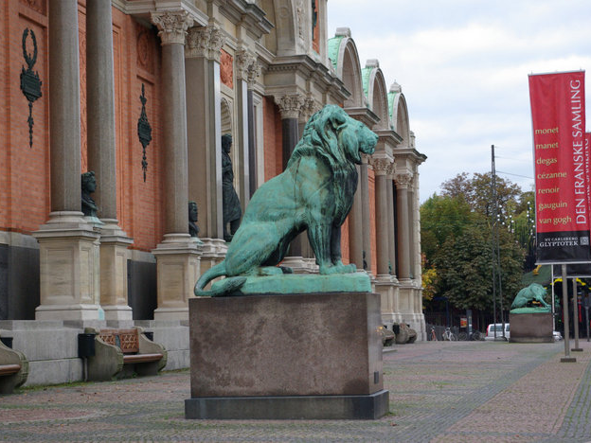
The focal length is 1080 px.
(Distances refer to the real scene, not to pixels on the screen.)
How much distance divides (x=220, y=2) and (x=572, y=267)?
14150 mm

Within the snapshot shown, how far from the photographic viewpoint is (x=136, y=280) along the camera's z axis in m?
25.4

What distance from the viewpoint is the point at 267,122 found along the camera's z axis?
38.1 metres

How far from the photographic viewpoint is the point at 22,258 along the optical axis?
20.1 meters

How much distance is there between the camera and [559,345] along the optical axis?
37.0 metres

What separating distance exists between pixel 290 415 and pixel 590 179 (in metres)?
25.1

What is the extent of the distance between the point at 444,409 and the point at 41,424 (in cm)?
433

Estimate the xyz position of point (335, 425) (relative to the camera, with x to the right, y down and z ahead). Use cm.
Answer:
(37, 186, 983)

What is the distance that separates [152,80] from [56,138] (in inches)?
296

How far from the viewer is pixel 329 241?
10976 mm

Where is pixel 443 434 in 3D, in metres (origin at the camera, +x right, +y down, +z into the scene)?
(1.28, 1.84, 9.29)

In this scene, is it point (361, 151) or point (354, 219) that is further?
point (354, 219)

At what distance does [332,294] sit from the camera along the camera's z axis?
10374mm

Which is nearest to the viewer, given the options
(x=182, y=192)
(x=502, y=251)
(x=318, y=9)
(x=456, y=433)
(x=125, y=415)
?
(x=456, y=433)

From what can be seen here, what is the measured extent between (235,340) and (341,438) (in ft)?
6.85

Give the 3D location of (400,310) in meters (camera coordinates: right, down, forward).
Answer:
(5.50, 4.70, 56.49)

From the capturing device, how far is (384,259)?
53.0m

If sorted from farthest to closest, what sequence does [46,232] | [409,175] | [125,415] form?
1. [409,175]
2. [46,232]
3. [125,415]

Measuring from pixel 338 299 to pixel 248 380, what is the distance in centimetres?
119

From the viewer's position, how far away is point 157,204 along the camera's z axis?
89.6ft

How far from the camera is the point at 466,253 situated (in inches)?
3139

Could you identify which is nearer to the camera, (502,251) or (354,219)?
(354,219)

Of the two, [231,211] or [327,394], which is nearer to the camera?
[327,394]
